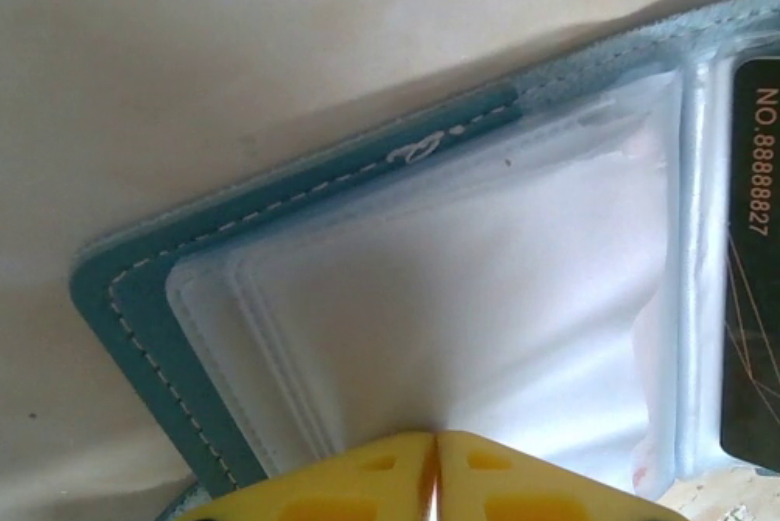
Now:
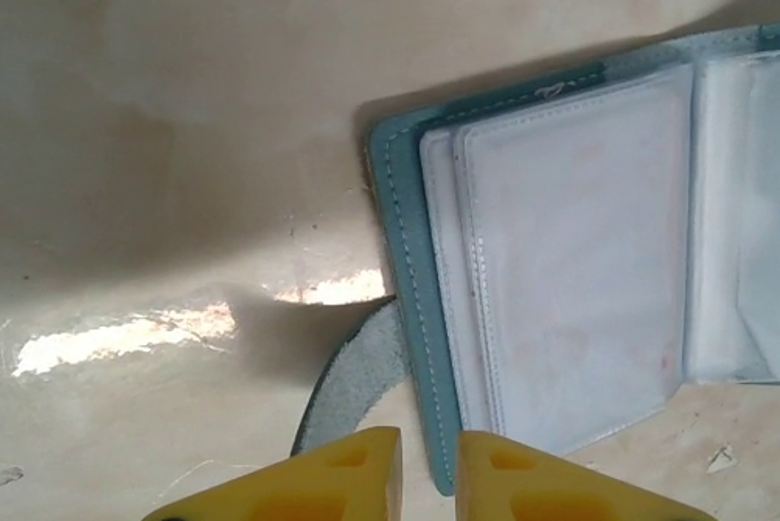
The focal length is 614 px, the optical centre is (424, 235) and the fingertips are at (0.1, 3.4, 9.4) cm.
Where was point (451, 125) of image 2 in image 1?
[228, 242]
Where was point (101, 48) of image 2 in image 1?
out of view
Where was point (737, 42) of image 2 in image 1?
[756, 19]
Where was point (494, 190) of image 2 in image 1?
[317, 323]
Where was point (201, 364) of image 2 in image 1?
out of view
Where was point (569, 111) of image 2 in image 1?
[452, 185]
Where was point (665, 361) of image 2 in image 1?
[644, 470]
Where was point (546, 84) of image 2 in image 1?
[409, 140]
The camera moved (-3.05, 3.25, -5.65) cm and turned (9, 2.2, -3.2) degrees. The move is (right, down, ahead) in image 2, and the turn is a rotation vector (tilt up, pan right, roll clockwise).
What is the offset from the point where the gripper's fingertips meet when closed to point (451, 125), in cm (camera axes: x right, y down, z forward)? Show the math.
Same point in image 1: (228, 242)
Lens distortion: small
Without the rotation = (228, 242) rotated by (-9, -2.2, 3.2) degrees = (196, 328)
Parallax in x = 196 − 451 = -255 px
Pixels from centre = 196 − 424 = -228 px
Depth = (focal length × move right − pixels from centre × move ahead) / parallax = (614 × (-3.05) − (-228) × (-5.65)) / (-255) = (-1872.7 − 1288.2) / (-255) = -3160.9 / (-255) = 12.4 cm
Right of the camera = (x − centre x) × depth / focal length = (451 − 424) × 12.4 / 614 = 0.5 cm
Down from the camera = (y − centre y) × depth / focal length = (125 − 235) × 12.4 / 614 = -2.2 cm
Offset = (right, down, depth) − fingertips = (0.5, -2.2, 12.4) − (0.1, 3.4, 9.4) = (0.4, -5.6, 3.0) cm
Is that point where the fingertips would close? no
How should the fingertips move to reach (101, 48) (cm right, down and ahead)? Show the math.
Same point in image 1: out of view, so can't triangulate
Depth ≈ 10.0 cm
Right of the camera = (x − centre x) × depth / focal length = (101 − 424) × 10.0 / 614 = -5.3 cm
Down from the camera = (y − centre y) × depth / focal length = (48 − 235) × 10.0 / 614 = -3.0 cm
Offset = (right, down, depth) − fingertips = (-5.3, -3.0, 10.0) − (0.1, 3.4, 9.4) = (-5.4, -6.4, 0.6) cm
Is that point where the fingertips would close? no
